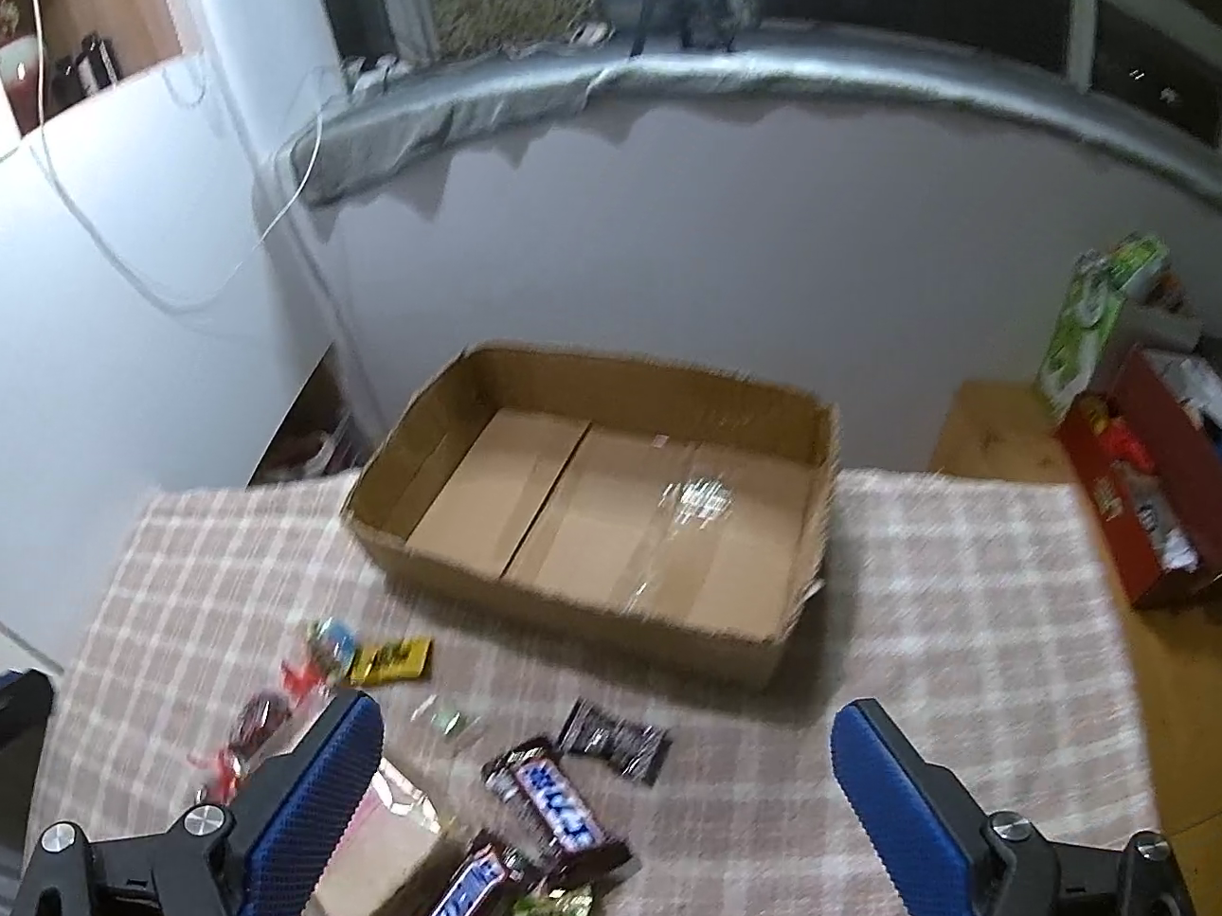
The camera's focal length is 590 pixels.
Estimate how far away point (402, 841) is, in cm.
23.5
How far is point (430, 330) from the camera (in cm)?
78.6
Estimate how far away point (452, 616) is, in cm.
33.9
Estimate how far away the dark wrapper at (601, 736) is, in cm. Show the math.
Physical size ≈ 5.4 cm
Edges: (564, 721), (663, 762)
Size in pixels = √((663 - 564)² + (762 - 721)²) = 107 px
Distance = focal length · physical size / size in pixels = 590 · 5.4 / 107 = 29.8 cm
